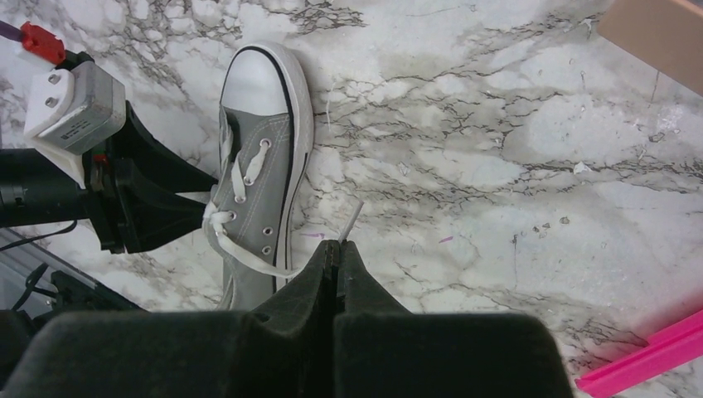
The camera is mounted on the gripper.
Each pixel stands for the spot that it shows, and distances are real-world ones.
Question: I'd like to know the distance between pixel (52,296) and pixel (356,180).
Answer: 53.3 centimeters.

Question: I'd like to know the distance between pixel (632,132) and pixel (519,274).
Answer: 12.0 centimeters.

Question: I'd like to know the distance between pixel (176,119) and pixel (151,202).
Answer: 13.6 centimeters.

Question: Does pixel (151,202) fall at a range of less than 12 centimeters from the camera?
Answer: No.

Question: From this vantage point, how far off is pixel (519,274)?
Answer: 26.8 centimeters.

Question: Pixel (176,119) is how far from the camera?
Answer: 38.2 centimeters.

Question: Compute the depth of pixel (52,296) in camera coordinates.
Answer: 53.5 centimeters.

